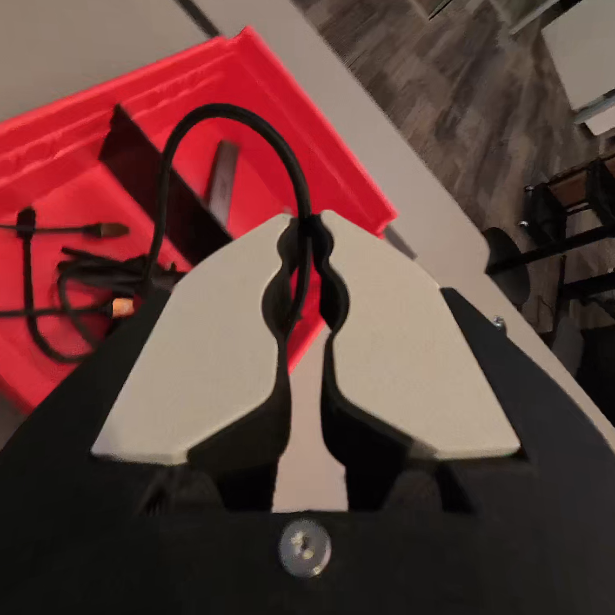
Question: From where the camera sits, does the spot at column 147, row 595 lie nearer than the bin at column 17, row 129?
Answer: Yes

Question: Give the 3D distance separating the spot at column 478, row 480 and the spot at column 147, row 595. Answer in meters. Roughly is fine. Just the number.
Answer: 0.04

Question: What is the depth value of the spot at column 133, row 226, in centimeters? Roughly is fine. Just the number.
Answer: 35

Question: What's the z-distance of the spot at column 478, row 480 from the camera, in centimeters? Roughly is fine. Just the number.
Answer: 7

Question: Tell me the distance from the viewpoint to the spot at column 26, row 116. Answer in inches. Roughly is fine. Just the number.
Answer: 9

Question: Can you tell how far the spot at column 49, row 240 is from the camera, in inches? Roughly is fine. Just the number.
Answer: 12

